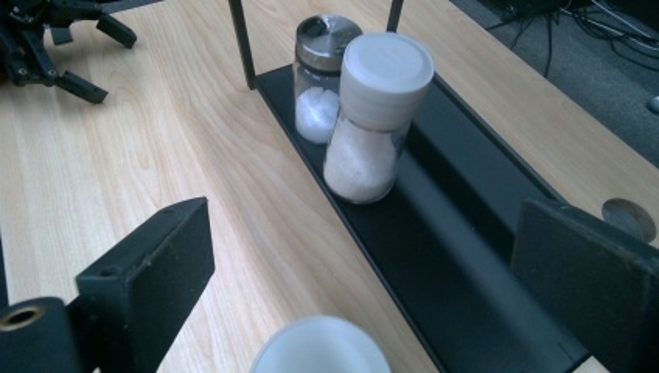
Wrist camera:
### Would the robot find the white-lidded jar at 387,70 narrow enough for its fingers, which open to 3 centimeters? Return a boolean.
False

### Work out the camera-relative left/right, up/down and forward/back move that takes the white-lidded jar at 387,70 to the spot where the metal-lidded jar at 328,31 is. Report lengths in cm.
Left: 3.7 centimeters / up: 5.6 centimeters / forward: 6.8 centimeters.

